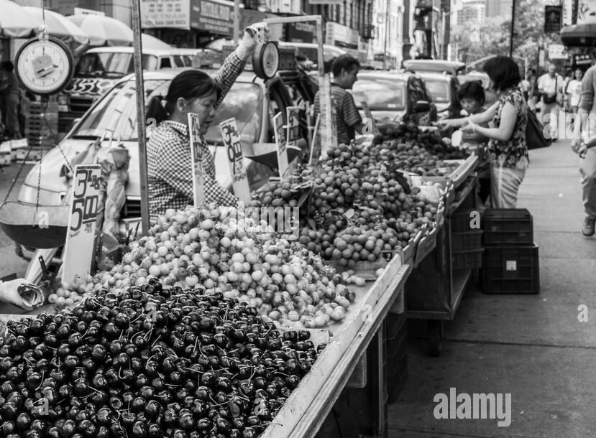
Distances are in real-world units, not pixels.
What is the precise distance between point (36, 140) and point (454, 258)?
14.2m

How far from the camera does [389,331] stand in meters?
5.67

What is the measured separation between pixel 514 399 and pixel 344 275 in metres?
1.98

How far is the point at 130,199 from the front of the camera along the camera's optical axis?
26.3 feet

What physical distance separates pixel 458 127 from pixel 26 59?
532cm

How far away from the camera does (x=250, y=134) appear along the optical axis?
389 inches

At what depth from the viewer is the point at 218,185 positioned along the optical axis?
5958mm

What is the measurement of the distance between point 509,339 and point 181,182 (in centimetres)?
304

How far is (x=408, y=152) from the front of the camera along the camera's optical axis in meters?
9.04

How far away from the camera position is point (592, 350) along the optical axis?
709 cm

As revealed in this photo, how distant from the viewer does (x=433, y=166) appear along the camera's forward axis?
8.54m

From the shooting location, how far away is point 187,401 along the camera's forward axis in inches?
109

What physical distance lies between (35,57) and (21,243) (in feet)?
6.74

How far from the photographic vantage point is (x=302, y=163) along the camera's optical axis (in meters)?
9.89

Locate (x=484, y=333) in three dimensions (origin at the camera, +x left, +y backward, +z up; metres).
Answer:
(-1.44, -7.68, -0.89)

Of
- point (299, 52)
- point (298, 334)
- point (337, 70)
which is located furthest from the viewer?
point (299, 52)

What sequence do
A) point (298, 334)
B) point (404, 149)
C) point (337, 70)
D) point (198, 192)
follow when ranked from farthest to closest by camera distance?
point (337, 70), point (404, 149), point (198, 192), point (298, 334)

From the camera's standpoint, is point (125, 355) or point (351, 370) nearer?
point (125, 355)

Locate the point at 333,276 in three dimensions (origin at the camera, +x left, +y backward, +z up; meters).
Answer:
(-0.17, -4.68, -0.27)

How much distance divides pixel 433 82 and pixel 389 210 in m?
13.7

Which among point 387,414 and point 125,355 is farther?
point 387,414

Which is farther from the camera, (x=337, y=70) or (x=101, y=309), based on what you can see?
(x=337, y=70)

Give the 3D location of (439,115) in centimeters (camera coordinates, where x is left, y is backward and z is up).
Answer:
(-245, -1731, 178)
